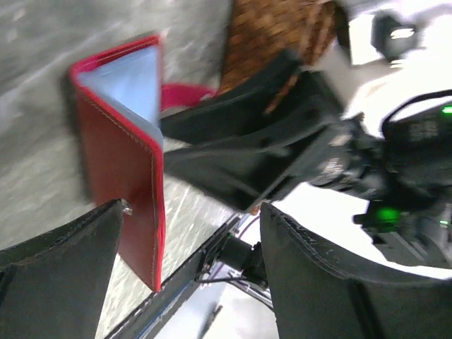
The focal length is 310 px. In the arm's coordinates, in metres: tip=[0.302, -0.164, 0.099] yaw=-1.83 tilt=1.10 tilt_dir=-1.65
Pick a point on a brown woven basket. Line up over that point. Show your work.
Brown woven basket: at (275, 25)
Spot straight below the gripper: (123, 179)
Error right in the picture ≈ 0.207 m
Error up in the picture ≈ 0.029 m
Picture right, in the arm's axes = (cos(yaw), sin(yaw)) = (cos(-1.83), sin(-1.83)) = (-0.256, -0.967)
Picture up, in the arm's axes = (-sin(yaw), cos(yaw)) = (0.967, -0.256)
Move = error right × picture right + error up × picture up = 0.207 × (-0.256, -0.967) + 0.029 × (0.967, -0.256) = (-0.025, -0.208) m
Target = tip + move = (0.302, -0.164) + (-0.025, -0.208) = (0.277, -0.372) m
Length of the move = √((-0.025)² + (-0.208)²) = 0.209 m
Already lined up (within 0.02 m)? 0.209 ≥ 0.02, so no
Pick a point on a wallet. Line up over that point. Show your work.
Wallet: at (110, 107)
Spot straight below the gripper: (123, 179)
Error right in the picture ≈ 0.009 m (measured in the arm's xy plane; from this camera angle, the point appears left of the landing spot)
Error up in the picture ≈ 0.037 m
Picture right, in the arm's axes = (cos(yaw), sin(yaw)) = (cos(-1.83), sin(-1.83)) = (-0.256, -0.967)
Picture up, in the arm's axes = (-sin(yaw), cos(yaw)) = (0.967, -0.256)
Move = error right × picture right + error up × picture up = 0.009 × (-0.256, -0.967) + 0.037 × (0.967, -0.256) = (0.033, -0.018) m
Target = tip + move = (0.302, -0.164) + (0.033, -0.018) = (0.335, -0.182) m
Length of the move = √(0.033² + (-0.018)²) = 0.038 m
Already lined up (within 0.02 m)? 0.038 ≥ 0.02, so no
